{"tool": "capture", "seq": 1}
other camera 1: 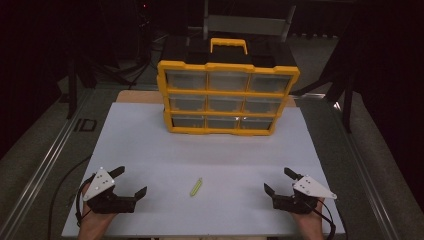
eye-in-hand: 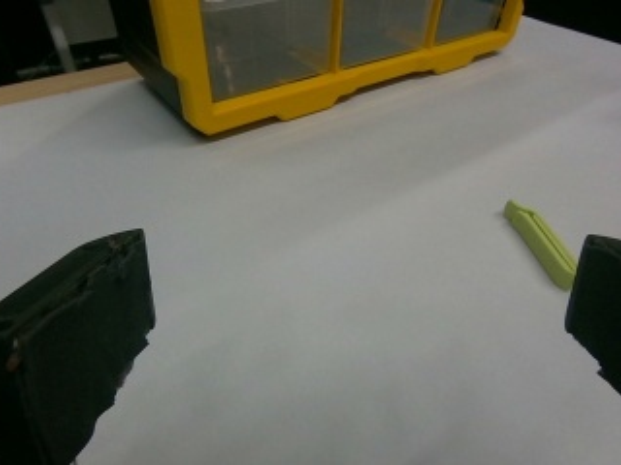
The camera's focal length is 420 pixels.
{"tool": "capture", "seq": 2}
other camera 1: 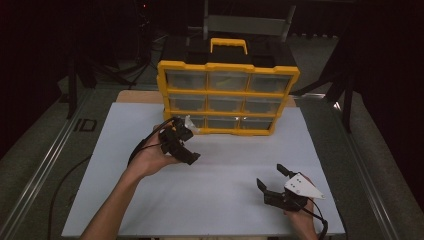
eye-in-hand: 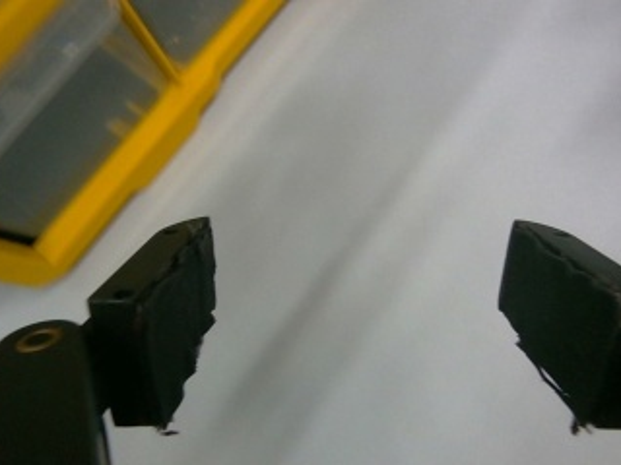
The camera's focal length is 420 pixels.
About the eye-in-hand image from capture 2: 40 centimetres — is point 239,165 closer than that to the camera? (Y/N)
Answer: Y.
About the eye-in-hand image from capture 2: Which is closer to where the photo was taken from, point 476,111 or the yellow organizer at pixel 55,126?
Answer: The yellow organizer at pixel 55,126.
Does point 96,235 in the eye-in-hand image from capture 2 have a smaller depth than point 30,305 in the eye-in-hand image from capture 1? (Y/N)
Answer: N.
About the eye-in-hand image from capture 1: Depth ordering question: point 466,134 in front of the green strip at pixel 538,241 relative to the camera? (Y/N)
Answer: N.
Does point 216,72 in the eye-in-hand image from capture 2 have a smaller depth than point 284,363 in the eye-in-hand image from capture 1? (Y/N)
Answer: N.
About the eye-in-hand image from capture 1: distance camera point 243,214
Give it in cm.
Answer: ~25.6 centimetres.
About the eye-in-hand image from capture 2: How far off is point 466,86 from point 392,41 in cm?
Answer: ~5.4 centimetres.
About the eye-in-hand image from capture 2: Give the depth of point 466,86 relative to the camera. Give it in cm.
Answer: ~25.0 centimetres.
